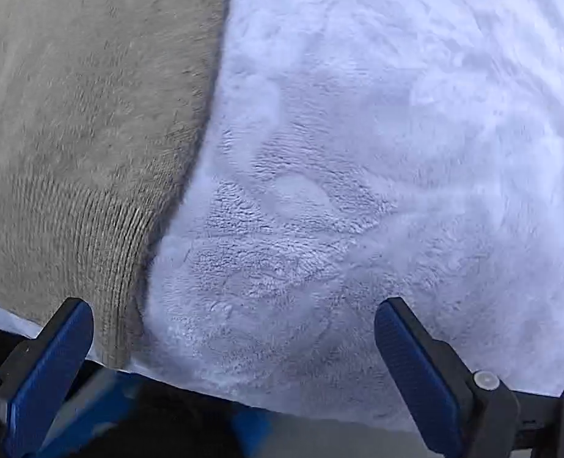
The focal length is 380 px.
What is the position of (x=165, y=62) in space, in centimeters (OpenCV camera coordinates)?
(-4.7, -6.9, 14.0)

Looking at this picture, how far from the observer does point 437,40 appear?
0.423 ft

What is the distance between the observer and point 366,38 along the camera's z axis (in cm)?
13.3

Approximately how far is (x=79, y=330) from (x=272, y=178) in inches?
3.31

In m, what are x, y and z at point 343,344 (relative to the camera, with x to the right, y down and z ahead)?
(0.023, 0.043, 0.134)

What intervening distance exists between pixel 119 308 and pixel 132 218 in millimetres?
36

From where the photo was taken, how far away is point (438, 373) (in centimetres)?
7.9

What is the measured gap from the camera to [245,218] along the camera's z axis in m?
0.136

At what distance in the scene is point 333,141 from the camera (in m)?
0.135

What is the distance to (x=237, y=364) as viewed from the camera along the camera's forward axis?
5.48 inches

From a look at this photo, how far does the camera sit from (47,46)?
0.478 ft

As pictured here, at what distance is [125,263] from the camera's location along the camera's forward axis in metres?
0.136

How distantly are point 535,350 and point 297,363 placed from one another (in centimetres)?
9.9

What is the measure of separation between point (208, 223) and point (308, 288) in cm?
4.4

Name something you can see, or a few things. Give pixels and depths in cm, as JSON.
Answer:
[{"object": "blanket", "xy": [456, 89], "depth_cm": 12.8}, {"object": "garment", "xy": [46, 89], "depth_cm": 14.4}]
